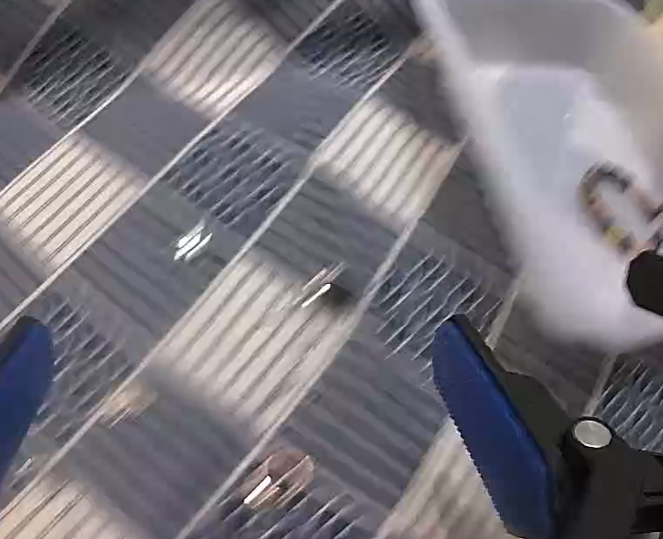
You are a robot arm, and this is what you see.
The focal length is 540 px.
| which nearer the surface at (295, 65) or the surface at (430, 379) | The surface at (430, 379). |
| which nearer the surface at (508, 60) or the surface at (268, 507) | The surface at (268, 507). |
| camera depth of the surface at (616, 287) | 31.9 cm. |
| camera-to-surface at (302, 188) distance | 32.2 cm. |
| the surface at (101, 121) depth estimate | 32.7 cm. |
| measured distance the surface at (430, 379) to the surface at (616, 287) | 14.8 cm. |
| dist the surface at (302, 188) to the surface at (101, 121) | 14.5 cm. |
